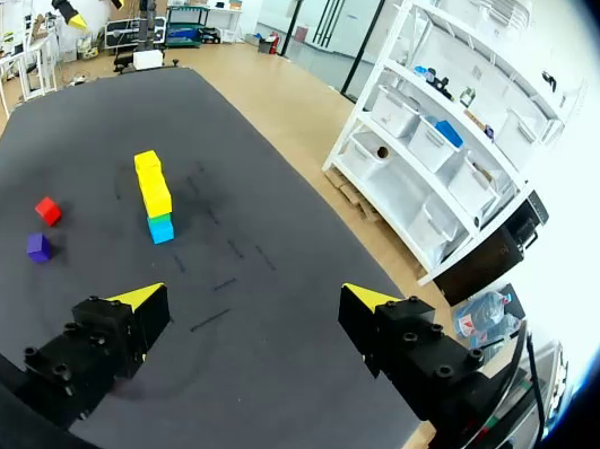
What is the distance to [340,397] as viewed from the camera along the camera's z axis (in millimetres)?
265

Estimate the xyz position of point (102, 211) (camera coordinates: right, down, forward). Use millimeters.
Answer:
(-303, -14, 277)

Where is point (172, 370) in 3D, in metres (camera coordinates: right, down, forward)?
(-0.139, 0.177, 0.211)

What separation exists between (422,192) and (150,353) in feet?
6.335

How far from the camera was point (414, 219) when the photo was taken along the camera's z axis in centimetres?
157.8

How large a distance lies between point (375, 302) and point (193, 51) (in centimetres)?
380.6

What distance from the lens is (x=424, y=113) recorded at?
4.041ft

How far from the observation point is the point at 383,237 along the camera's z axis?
1609mm

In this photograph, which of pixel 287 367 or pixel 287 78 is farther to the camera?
pixel 287 78

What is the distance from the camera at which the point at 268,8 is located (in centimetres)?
289.0

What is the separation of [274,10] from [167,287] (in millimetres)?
4561

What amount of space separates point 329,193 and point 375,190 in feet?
1.088

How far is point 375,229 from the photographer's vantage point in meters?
1.624

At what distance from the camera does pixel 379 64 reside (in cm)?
114.9

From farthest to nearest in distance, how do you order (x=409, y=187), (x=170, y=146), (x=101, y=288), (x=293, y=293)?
(x=409, y=187), (x=170, y=146), (x=293, y=293), (x=101, y=288)

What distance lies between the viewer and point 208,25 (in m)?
2.687

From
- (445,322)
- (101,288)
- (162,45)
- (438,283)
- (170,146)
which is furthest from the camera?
(162,45)

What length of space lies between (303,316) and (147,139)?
0.447m

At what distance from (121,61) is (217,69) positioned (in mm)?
1233

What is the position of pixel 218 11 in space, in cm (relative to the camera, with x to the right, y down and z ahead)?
(-116.2, -344.5, 254.0)

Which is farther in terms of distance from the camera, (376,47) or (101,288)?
(376,47)

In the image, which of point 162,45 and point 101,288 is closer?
point 101,288

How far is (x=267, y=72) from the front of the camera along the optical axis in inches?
105.11
